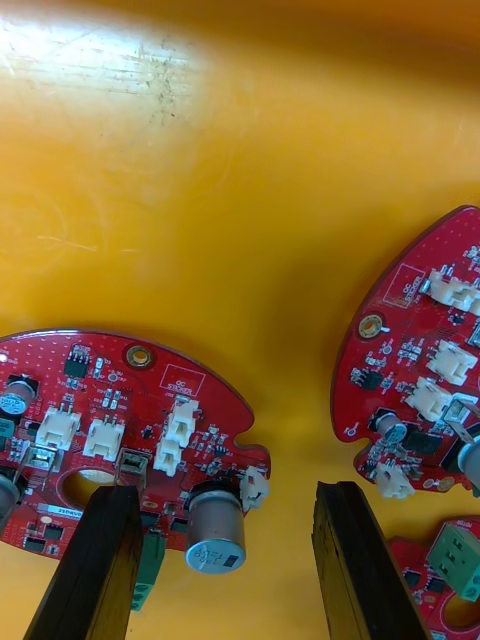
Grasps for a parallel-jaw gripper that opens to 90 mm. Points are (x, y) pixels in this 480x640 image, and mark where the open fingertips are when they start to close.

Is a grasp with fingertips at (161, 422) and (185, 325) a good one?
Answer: No

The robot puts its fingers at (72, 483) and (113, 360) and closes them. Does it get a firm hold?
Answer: Yes

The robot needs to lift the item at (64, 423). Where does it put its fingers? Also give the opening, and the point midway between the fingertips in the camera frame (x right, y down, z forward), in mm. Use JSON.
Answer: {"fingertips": [[75, 461], [94, 385]], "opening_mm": 29, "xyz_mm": [-40, 32, 108]}

